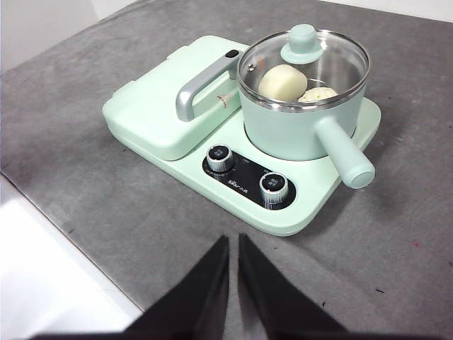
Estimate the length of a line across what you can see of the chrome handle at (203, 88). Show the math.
Real span ≈ 13.1 cm
Opposite edges: (177, 113), (241, 52)
Span in pixels = √((241 − 177)² + (113 − 52)²) = 88 px
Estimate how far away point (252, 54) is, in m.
0.418
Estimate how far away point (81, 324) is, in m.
0.364
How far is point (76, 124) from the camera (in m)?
0.607
